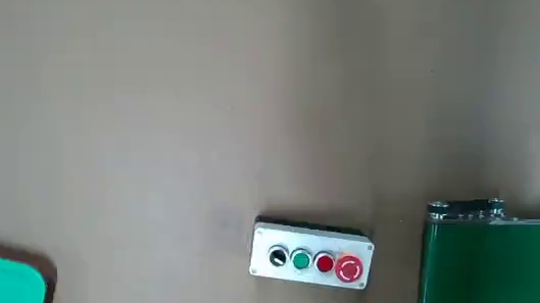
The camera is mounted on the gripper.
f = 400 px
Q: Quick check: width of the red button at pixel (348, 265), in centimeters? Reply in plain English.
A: That'd be about 3.8 centimeters.
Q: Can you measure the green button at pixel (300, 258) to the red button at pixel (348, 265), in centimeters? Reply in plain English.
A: They're about 6.7 centimeters apart.
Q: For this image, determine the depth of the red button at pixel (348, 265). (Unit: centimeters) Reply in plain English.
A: 54.8 centimeters from the camera.
